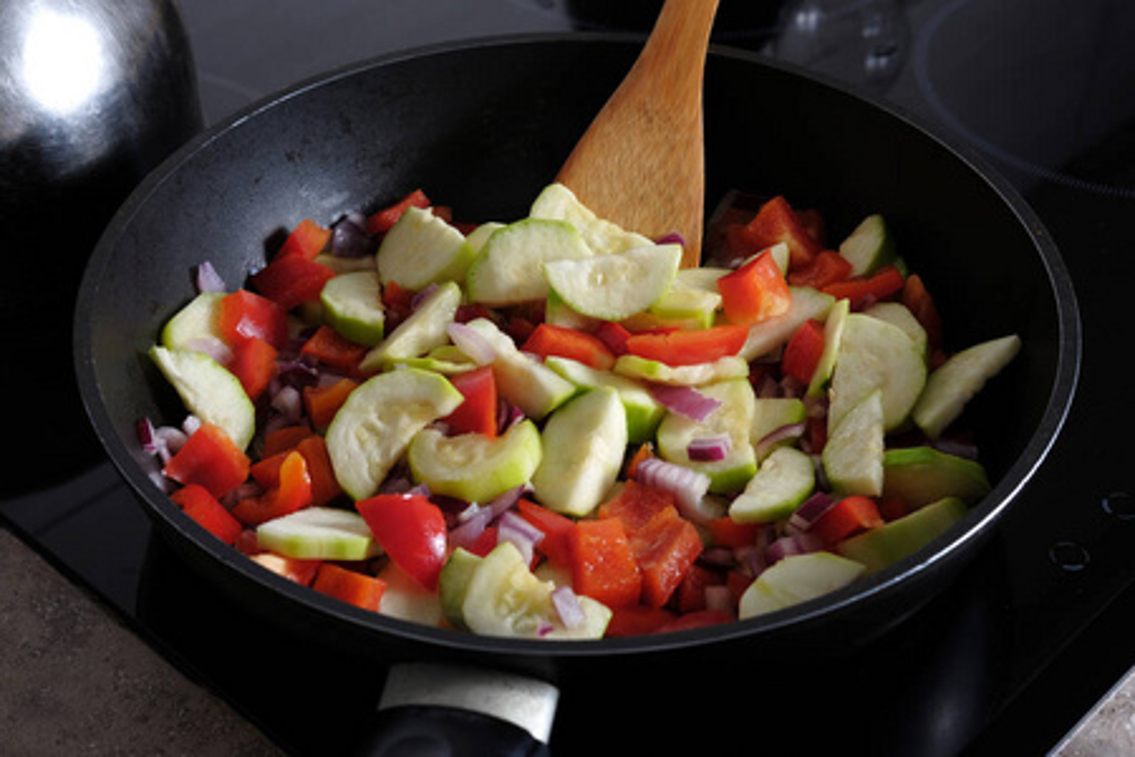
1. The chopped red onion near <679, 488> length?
26 millimeters
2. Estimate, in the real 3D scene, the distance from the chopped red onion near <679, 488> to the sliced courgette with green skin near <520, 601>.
67 millimeters
